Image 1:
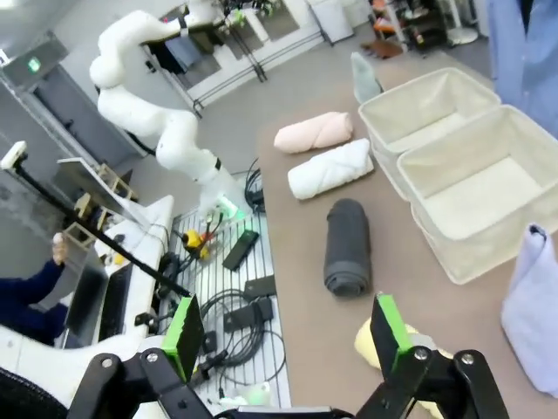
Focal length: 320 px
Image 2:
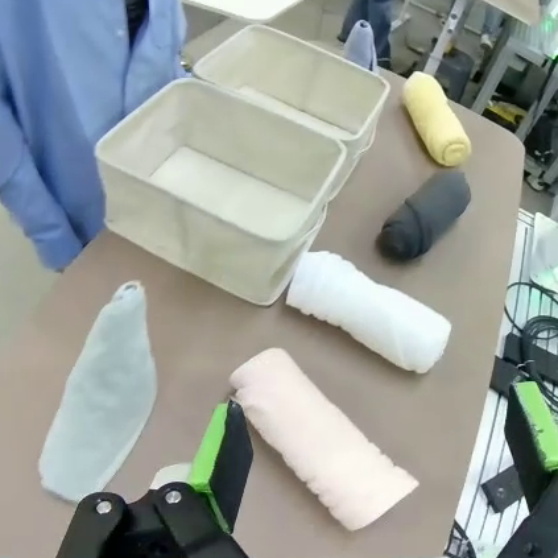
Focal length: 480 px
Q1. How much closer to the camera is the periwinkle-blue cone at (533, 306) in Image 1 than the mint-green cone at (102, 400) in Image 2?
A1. 93 mm.

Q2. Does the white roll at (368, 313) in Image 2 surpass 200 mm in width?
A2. Nope.

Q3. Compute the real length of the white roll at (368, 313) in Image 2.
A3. 210 mm.

